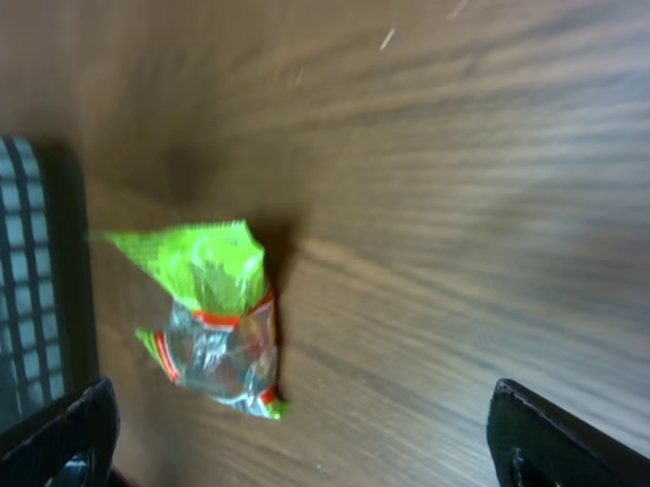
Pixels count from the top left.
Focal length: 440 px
Input: From this vantage point, how far off is the point at (x=107, y=104)?
a) 22 cm
b) 41 cm
Output: b
Input: Please report the distance between the lens and the point at (x=80, y=106).
a) 45 cm
b) 30 cm
Output: a
Input: What's the as-the-crow-flies distance from the point at (x=107, y=104) to the point at (x=234, y=460)?
a) 76 cm
b) 35 cm
Output: b
Input: Does the camera see the point at (x=149, y=214) at a greater distance than the point at (x=641, y=148)?
a) No
b) Yes
Output: b
Input: From this vantage point, how far off is the point at (x=378, y=206)?
a) 55 cm
b) 25 cm
Output: b
Input: How much distance separates the camera from the point at (x=234, y=460)?
a) 17 cm
b) 37 cm
c) 177 cm
d) 81 cm
Output: b
